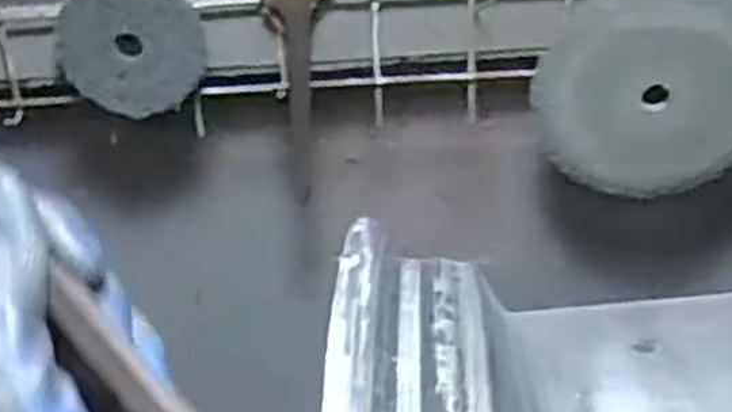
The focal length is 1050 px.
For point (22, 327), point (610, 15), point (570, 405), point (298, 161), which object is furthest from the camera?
point (298, 161)

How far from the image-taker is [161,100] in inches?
23.27

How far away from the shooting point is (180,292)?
2.410ft

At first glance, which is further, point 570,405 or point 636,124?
point 636,124

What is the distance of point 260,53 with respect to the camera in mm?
598

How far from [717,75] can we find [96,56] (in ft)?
1.11

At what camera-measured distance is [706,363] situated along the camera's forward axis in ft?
1.16

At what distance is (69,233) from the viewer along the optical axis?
0.30m

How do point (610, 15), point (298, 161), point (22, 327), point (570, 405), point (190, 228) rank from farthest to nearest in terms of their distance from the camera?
point (190, 228), point (298, 161), point (610, 15), point (570, 405), point (22, 327)

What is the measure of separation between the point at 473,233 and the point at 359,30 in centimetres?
18.9

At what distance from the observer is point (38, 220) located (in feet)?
0.95

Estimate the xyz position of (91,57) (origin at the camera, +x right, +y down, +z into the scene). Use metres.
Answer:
(-0.154, -0.083, 0.583)

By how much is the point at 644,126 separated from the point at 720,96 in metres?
0.04

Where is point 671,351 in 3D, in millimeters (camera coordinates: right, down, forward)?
(104, 50, 366)

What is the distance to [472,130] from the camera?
666 mm

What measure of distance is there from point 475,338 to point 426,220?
37.7 cm

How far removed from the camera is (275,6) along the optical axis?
0.58 m

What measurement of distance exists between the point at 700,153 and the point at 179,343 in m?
0.38

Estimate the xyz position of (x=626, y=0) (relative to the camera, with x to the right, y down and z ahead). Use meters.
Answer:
(0.138, -0.109, 0.572)

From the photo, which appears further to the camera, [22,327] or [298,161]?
[298,161]

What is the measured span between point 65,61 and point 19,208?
0.31 meters

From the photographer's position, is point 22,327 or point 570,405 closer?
point 22,327

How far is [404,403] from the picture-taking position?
0.31 m
